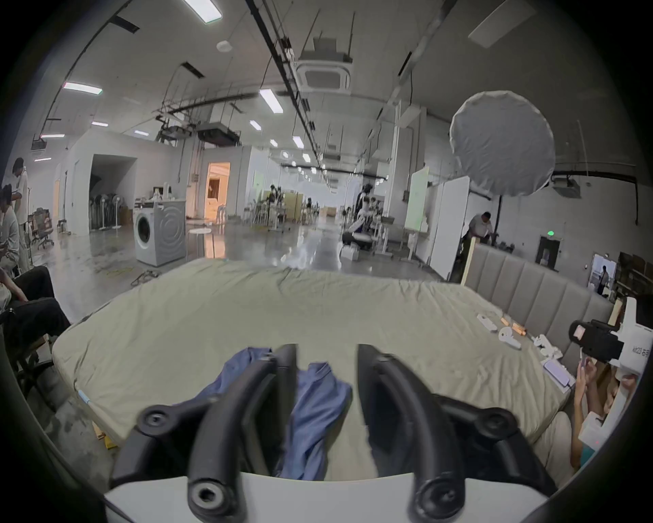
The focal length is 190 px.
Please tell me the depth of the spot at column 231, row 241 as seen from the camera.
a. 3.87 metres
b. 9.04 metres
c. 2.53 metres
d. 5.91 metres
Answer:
a. 3.87 metres
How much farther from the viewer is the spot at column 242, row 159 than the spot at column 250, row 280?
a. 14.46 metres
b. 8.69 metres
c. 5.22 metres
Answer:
c. 5.22 metres
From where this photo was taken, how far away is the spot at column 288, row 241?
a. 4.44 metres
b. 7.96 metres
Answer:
a. 4.44 metres
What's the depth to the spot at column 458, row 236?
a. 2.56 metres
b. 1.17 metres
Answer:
a. 2.56 metres
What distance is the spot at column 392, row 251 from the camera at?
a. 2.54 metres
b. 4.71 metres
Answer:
b. 4.71 metres
